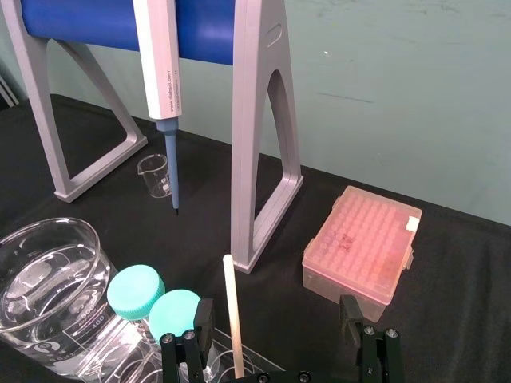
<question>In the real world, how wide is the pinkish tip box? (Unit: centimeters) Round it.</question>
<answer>8</answer>
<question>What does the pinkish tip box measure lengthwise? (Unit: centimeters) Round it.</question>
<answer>12</answer>
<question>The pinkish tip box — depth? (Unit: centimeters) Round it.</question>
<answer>30</answer>
